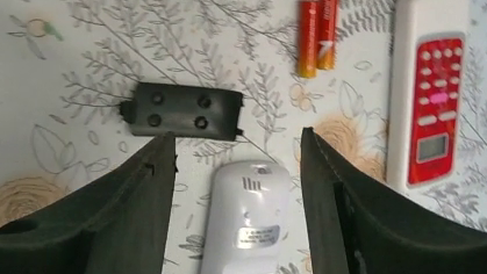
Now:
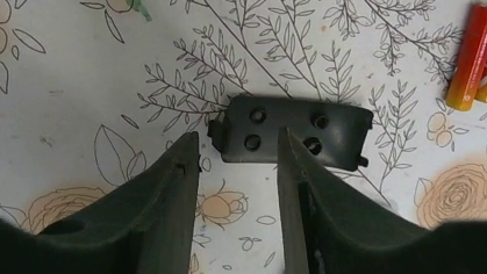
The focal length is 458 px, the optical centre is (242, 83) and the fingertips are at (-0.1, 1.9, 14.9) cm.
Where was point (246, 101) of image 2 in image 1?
[147, 87]
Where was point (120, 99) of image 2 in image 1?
[47, 102]
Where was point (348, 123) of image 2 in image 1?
[225, 102]
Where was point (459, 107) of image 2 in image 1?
[307, 75]
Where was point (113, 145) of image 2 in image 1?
[47, 140]
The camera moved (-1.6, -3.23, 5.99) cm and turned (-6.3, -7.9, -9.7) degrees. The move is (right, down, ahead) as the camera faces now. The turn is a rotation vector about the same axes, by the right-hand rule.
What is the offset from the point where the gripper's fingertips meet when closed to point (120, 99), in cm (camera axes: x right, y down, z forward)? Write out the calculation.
Match in image 1: (47, 102)
Lens distortion: small
Without the rotation = (47, 102) rotated by (6.3, 7.9, 9.7) degrees = (121, 25)
Parallax in y = 25 − 99 = -74 px
Pixels from centre = 25 − 83 = -58 px
Depth = (focal length × move down − pixels from centre × move ahead) / parallax = (458 × (-3.23) − (-58) × 5.99) / (-74) = (-1479.34 − (-347.42)) / (-74) = -1131.92 / (-74) = 15.3 cm
Right of the camera = (x − centre x) × depth / focal length = (120 − 242) × 15.3 / 458 = -4.1 cm
Down from the camera = (y − centre y) × depth / focal length = (99 − 83) × 15.3 / 458 = 0.5 cm
Offset = (right, down, depth) − fingertips = (-4.1, 0.5, 15.3) − (-0.1, 1.9, 14.9) = (-4.0, -1.4, 0.4) cm
Would the fingertips close on that exact spot? maybe
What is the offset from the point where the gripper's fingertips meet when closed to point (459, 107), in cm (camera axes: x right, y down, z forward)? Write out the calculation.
Match in image 1: (307, 75)
Lens distortion: small
Without the rotation = (307, 75) rotated by (6.3, 7.9, 9.7) degrees = (378, 40)
Parallax in x = 378 − 459 = -81 px
Pixels from centre = 378 − 242 = 136 px
Depth = (focal length × move right − pixels from centre × move ahead) / parallax = (458 × (-1.6) − 136 × 5.99) / (-81) = (-732.8 − 814.64) / (-81) = -1547.44 / (-81) = 19.1 cm
Right of the camera = (x − centre x) × depth / focal length = (459 − 242) × 19.1 / 458 = 9.0 cm
Down from the camera = (y − centre y) × depth / focal length = (107 − 83) × 19.1 / 458 = 1.0 cm
Offset = (right, down, depth) − fingertips = (9.0, 1.0, 19.1) − (-0.1, 1.9, 14.9) = (9.1, -0.9, 4.2) cm
Would the fingertips close on that exact spot? no
